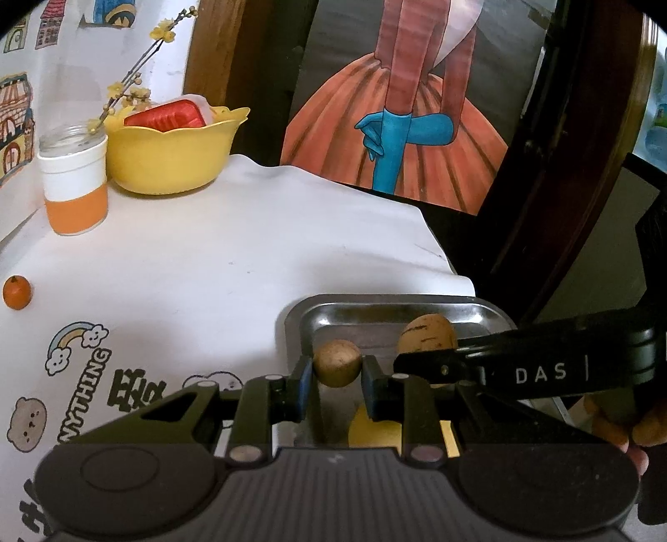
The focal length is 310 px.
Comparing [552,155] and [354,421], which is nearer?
[354,421]

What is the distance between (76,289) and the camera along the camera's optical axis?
7.45 inches

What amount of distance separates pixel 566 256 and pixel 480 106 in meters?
0.444

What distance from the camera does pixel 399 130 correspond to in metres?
0.673

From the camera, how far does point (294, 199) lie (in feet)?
1.322

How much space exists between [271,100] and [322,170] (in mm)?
218

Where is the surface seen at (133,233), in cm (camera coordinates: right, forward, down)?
(-20.8, 26.6, -5.8)

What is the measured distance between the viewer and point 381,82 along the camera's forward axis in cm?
59.3

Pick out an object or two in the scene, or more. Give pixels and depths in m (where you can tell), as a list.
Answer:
- metal tray (375, 304): 0.245 m
- yellow bowl (171, 154): 0.277 m
- small brown round fruit (337, 364): 0.157 m
- orange fruit (17, 293)

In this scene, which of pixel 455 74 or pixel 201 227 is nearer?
pixel 201 227

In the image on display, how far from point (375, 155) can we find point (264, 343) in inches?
25.23

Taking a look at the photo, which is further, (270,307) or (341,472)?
(270,307)

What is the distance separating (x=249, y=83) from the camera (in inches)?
20.64

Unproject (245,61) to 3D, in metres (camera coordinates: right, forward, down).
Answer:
(-0.166, 0.437, -0.417)

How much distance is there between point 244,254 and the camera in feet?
0.929

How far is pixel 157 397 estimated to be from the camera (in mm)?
153

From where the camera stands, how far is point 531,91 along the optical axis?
23.63 inches

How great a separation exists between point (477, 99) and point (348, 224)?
0.583m
